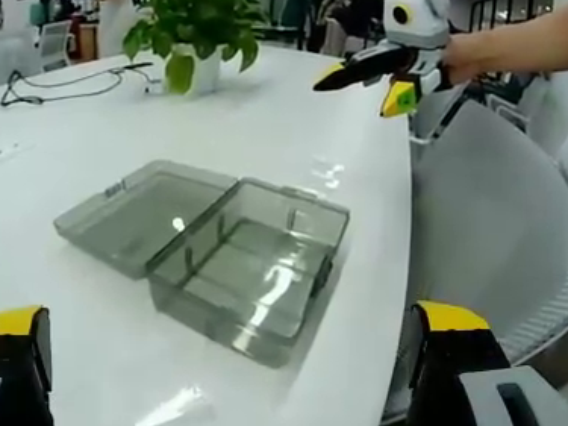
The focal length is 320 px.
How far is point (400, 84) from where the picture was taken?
29.7 centimeters.
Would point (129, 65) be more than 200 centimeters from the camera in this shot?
Nope.
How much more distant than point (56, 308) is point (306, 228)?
12.5 centimeters.
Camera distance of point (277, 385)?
19.7 centimeters.
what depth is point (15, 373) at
5.3 centimeters.
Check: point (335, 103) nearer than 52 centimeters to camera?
Nope.
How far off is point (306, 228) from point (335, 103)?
57.3 centimeters.
